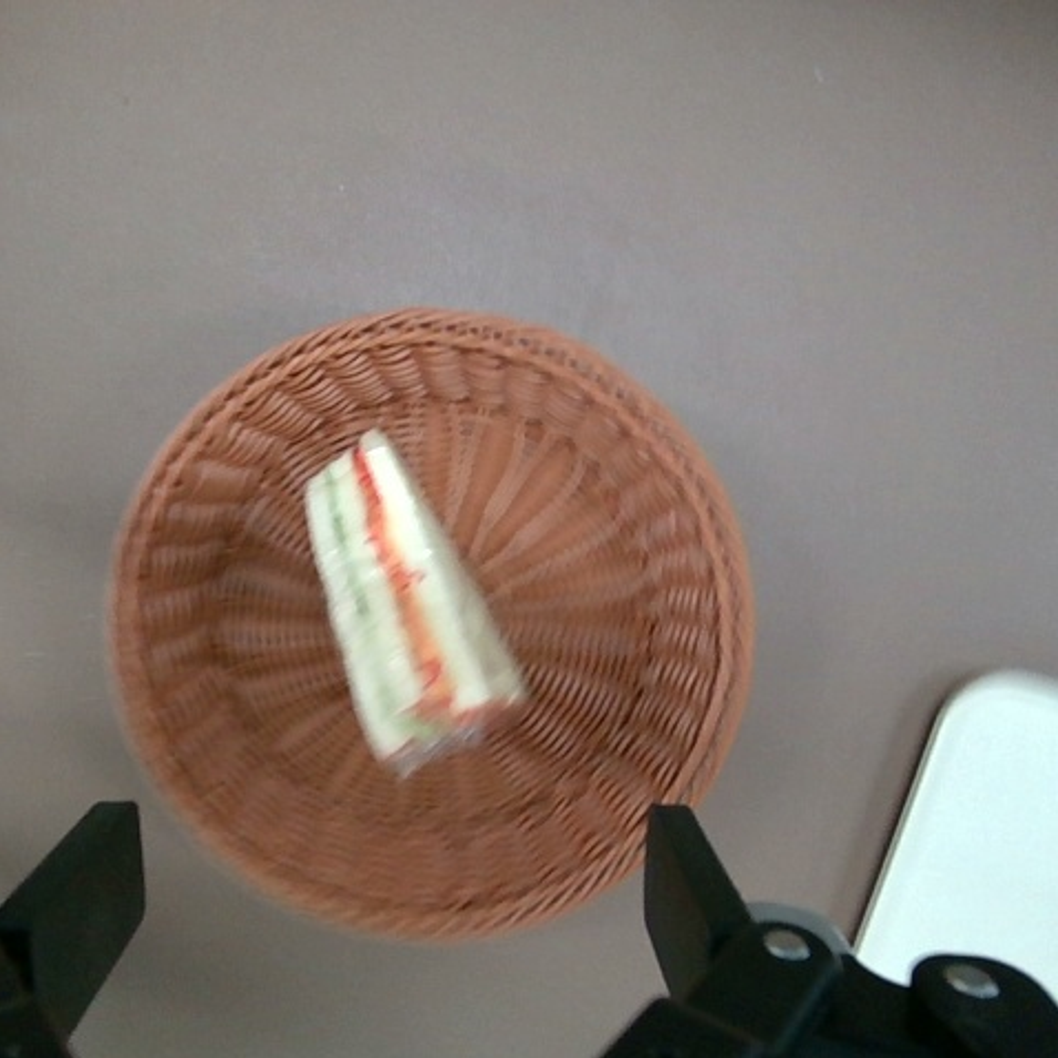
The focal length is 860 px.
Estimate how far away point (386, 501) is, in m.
0.370
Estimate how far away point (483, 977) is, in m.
0.473
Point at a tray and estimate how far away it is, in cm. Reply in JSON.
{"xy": [1056, 866], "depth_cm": 46.0}
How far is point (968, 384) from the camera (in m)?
0.428
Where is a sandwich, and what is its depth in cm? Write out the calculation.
Pixel: (403, 609)
Edge pixels: (332, 632), (460, 566)
Apparent span = √((460 - 332)² + (632 - 566)²) = 144 px
Actual span ≈ 5.9 cm
Depth = focal length × actual span / apparent span = 860 × 5.9 / 144 = 35.2 cm
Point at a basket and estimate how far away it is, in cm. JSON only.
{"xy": [636, 510], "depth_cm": 41.5}
